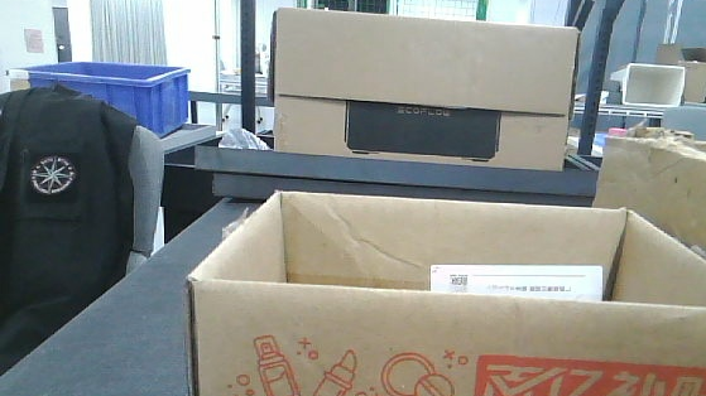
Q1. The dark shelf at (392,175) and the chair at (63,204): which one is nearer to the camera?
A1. The dark shelf

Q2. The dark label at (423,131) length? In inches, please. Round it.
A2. 10 inches

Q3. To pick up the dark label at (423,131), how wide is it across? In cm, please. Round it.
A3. 7 centimeters

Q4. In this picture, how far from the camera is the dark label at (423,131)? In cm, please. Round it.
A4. 98 centimeters

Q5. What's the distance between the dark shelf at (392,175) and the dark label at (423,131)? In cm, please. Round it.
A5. 9 centimeters

